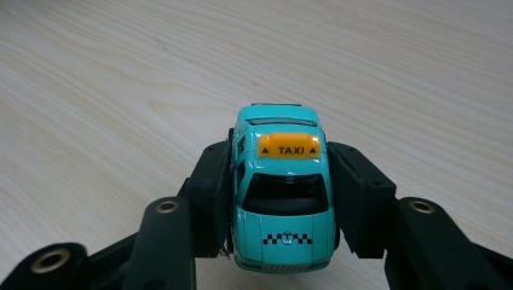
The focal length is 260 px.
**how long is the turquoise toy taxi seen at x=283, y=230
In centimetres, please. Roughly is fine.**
5 centimetres.

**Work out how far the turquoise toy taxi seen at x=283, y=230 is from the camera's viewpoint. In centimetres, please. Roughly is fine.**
8 centimetres.

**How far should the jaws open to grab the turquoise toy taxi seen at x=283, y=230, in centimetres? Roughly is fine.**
3 centimetres.

